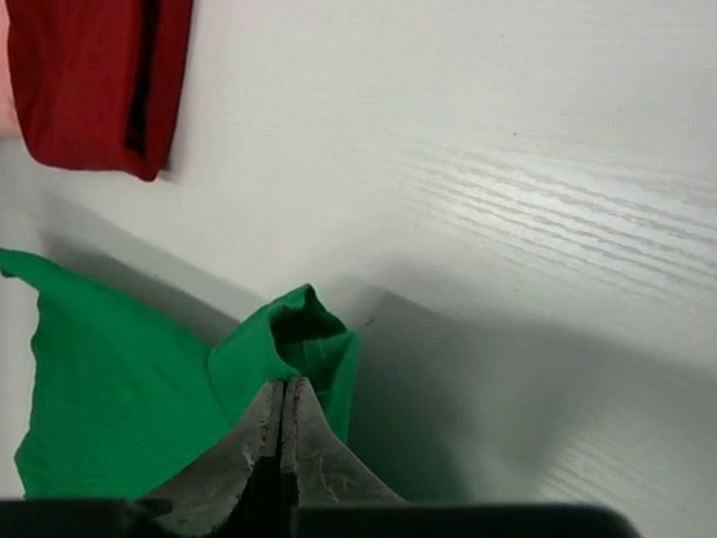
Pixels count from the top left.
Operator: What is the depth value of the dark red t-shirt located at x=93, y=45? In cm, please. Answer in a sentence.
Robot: The camera is separated from the dark red t-shirt located at x=93, y=45 by 44.2 cm.
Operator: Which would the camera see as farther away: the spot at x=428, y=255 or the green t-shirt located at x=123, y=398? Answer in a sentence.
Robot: Comparing the spot at x=428, y=255 with the green t-shirt located at x=123, y=398, the object at greater depth is the green t-shirt located at x=123, y=398.
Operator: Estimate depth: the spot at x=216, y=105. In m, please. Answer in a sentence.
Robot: From the viewpoint of this photo, the spot at x=216, y=105 is 0.408 m away.
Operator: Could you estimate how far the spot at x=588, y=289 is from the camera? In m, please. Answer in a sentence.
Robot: Relative to the camera, the spot at x=588, y=289 sits at a depth of 0.240 m.
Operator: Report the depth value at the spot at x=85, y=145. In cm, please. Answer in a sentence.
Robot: The spot at x=85, y=145 lies at roughly 45.6 cm from the camera.
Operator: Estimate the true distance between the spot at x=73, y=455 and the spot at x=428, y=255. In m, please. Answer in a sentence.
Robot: distance from the spot at x=73, y=455 to the spot at x=428, y=255 is roughly 0.452 m
